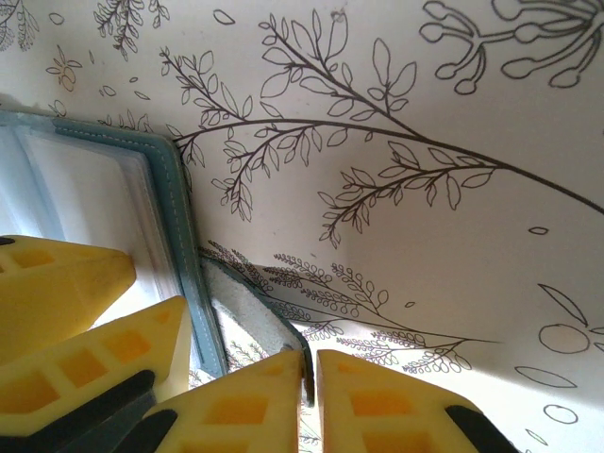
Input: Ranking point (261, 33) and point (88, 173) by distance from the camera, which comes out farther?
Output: point (88, 173)
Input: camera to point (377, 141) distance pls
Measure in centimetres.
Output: approx. 7.5 centimeters
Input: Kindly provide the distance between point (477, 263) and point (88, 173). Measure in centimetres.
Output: approx. 12.3 centimeters
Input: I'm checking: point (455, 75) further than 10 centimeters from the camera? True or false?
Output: false
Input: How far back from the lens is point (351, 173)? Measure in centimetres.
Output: approx. 8.1 centimeters
